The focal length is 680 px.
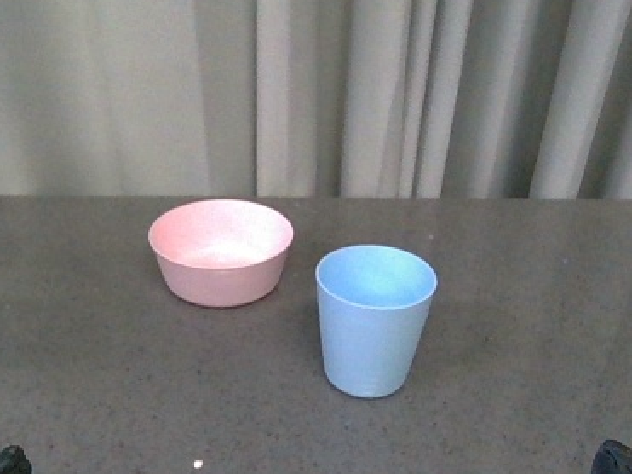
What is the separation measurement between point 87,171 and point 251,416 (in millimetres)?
421

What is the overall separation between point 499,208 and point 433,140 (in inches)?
4.04

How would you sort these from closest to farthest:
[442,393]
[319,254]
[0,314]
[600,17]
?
[442,393] → [0,314] → [319,254] → [600,17]

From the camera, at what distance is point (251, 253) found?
24.23 inches

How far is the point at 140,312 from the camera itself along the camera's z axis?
21.16 inches

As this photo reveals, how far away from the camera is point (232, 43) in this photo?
0.679 meters

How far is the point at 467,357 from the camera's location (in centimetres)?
50.8

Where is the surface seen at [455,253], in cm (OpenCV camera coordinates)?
(12.9, 1.6, 65.1)

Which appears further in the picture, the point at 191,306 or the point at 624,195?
the point at 624,195

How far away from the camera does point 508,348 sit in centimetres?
52.2

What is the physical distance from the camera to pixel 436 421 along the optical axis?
0.443m

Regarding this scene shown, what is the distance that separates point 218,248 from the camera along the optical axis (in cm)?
62.1

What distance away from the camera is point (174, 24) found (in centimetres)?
65.7

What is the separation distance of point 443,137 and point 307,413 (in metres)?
0.383

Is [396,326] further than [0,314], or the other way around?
[0,314]

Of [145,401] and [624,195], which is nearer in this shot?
[145,401]

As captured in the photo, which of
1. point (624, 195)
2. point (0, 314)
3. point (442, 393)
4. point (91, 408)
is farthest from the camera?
point (624, 195)

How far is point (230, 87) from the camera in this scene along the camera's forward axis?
698mm

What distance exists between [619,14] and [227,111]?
37.9cm

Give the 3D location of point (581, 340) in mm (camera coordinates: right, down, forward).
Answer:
(204, 81, 537)

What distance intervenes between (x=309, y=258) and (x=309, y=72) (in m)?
0.192

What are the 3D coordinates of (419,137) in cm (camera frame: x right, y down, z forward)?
(10.6, -10.2, 73.5)

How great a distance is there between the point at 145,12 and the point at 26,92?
0.515 feet
